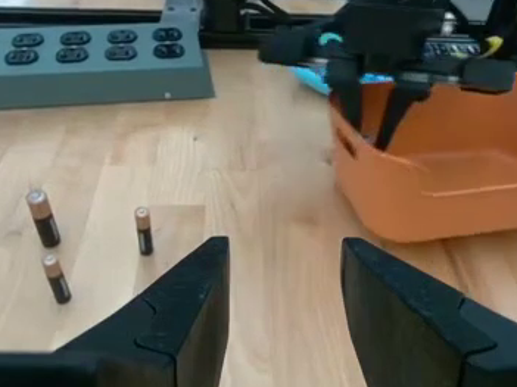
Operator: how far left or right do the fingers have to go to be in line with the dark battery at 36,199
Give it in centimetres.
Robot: 16.0 left
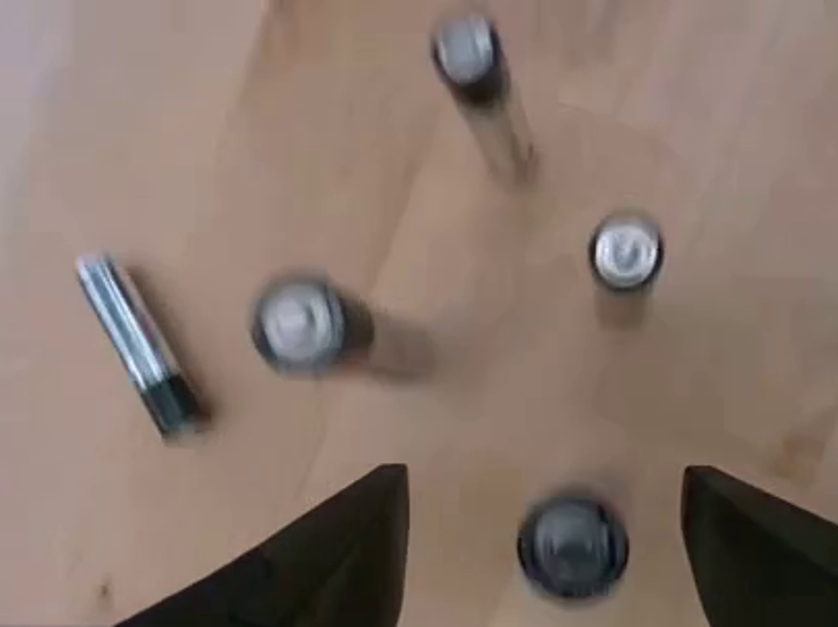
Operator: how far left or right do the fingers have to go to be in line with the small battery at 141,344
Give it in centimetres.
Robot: 8.5 left
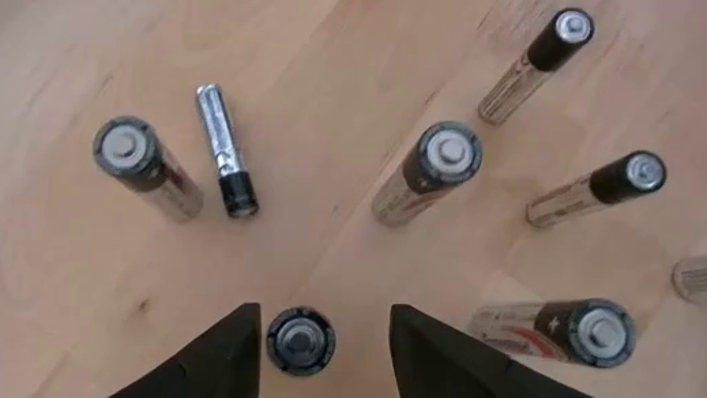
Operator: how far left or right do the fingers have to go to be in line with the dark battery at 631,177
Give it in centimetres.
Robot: 6.6 right
